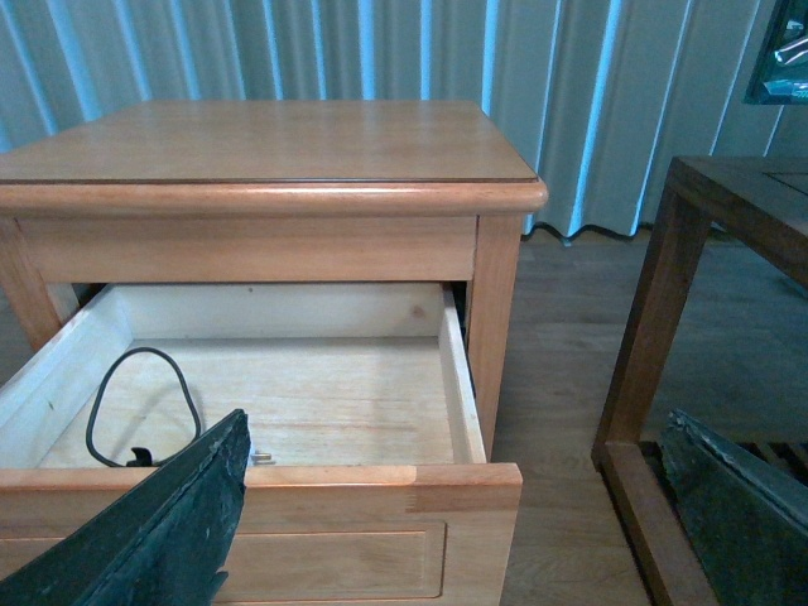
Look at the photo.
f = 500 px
in-hand camera vertical offset from the gripper axis to the drawer seen at (380, 505) = down 152 millimetres
the drawer seen at (380, 505) forward offset from the fingertips along the approach axis = 101 millimetres
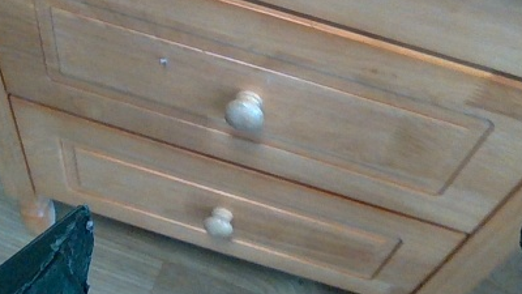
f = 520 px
the round knob seen at (244, 113) forward offset from the fingertips along the approach axis = 204 millimetres
